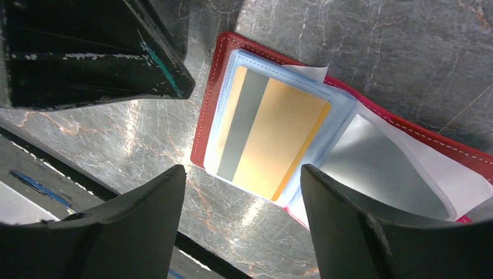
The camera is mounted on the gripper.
Q1. Ignoring the half of the frame that the part of the red card holder at (475, 159) is in, which half remains to look at, right or left? Format: JSON
A1. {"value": "left"}

Q2. Which vertical line of a 3x3 composition grid lies closer to the red card holder at (475, 159): left or right? Format: JSON
A2. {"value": "right"}

